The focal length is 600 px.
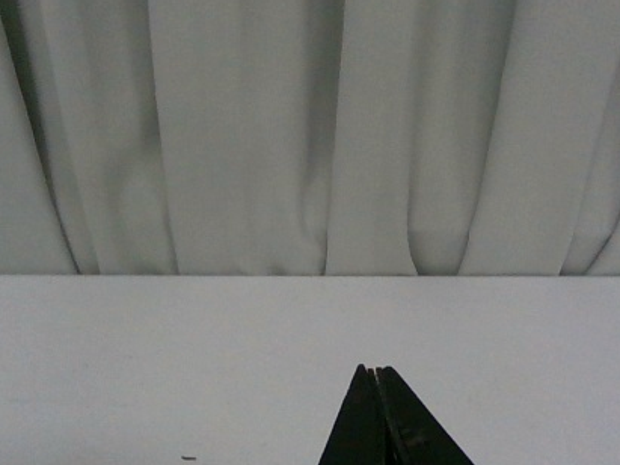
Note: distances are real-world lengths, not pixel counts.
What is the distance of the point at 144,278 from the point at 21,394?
16.6cm

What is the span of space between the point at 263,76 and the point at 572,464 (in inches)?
13.91

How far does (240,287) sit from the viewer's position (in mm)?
576

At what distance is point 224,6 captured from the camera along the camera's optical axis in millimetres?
427

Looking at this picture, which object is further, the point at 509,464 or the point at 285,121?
the point at 285,121

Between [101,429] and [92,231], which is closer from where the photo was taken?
[101,429]

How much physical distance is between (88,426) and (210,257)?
0.198 metres

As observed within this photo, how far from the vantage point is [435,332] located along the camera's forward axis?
51.7cm

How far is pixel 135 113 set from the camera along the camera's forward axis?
49.6 cm

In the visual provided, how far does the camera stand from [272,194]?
53.0cm

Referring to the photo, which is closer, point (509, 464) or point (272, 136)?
point (509, 464)

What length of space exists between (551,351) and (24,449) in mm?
410

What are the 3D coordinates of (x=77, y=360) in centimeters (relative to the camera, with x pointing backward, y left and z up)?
(-48.8, 19.1, -10.5)

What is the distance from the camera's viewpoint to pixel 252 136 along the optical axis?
494mm

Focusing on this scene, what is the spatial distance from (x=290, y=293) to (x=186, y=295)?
3.86 inches

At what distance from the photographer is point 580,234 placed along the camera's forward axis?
552 millimetres

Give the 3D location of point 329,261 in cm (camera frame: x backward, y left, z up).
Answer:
(-57.4, -1.9, -2.8)

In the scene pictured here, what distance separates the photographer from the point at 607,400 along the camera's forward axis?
0.449 m

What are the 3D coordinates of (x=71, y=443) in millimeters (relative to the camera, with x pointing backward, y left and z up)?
(-415, 168, -148)

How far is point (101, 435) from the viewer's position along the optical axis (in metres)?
0.421

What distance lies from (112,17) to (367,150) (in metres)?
0.220
